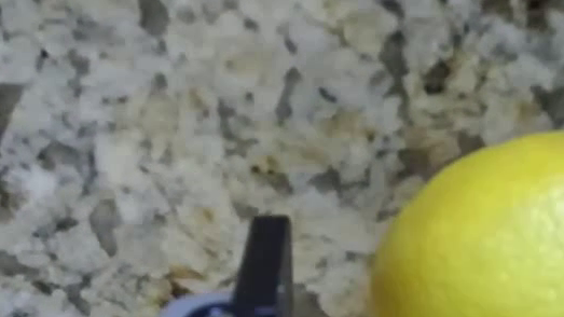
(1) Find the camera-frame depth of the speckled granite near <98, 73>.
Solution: about 0.173 m
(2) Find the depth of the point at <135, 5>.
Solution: about 0.167 m
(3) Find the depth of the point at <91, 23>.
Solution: about 0.170 m
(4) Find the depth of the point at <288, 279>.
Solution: about 0.139 m
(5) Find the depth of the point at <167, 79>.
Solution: about 0.172 m
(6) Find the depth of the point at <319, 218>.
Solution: about 0.182 m
